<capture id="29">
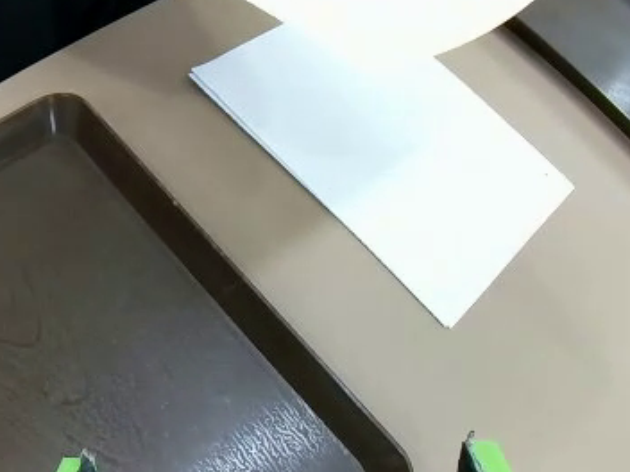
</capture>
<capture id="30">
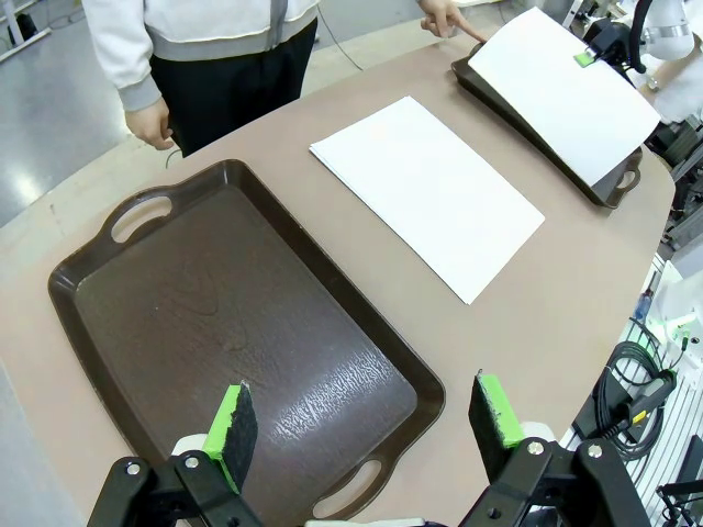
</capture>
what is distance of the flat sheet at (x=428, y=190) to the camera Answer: About 53.2cm.
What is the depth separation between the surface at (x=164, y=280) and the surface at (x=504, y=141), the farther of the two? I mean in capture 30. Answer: About 19.8cm.
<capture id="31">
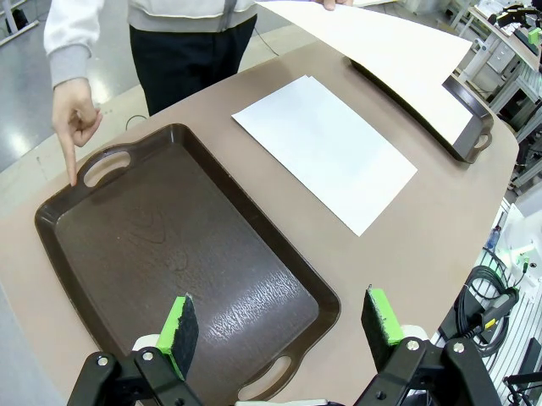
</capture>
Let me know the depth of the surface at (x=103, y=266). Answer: About 37.5cm.
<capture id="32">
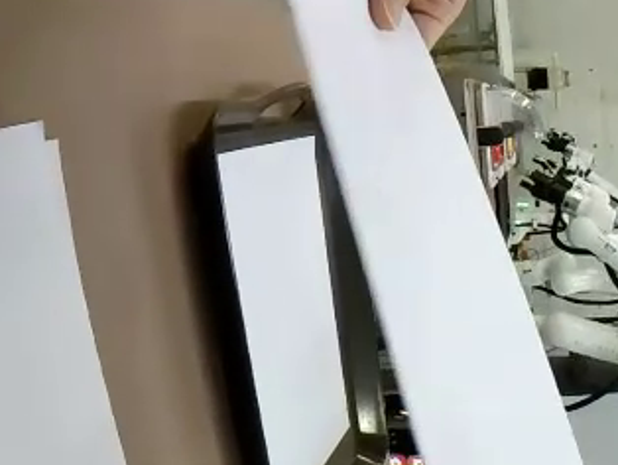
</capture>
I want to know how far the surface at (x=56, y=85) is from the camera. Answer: About 34.8cm.
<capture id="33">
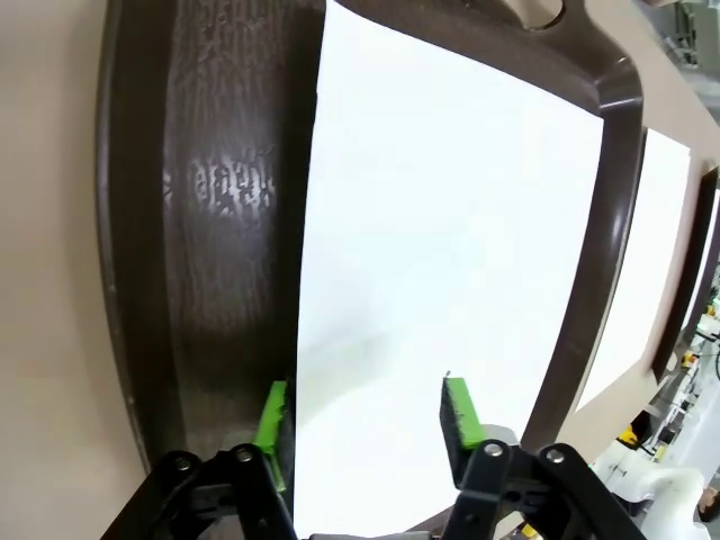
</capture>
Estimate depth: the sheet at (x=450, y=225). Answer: About 17.2cm.
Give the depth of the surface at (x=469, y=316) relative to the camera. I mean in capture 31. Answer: About 57.6cm.
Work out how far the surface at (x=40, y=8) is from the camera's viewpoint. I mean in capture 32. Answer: About 33.6cm.
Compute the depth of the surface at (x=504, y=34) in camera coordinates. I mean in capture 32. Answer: About 328.7cm.
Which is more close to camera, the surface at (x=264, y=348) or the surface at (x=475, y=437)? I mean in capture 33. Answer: The surface at (x=475, y=437).
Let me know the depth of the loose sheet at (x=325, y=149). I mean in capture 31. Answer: About 53.2cm.
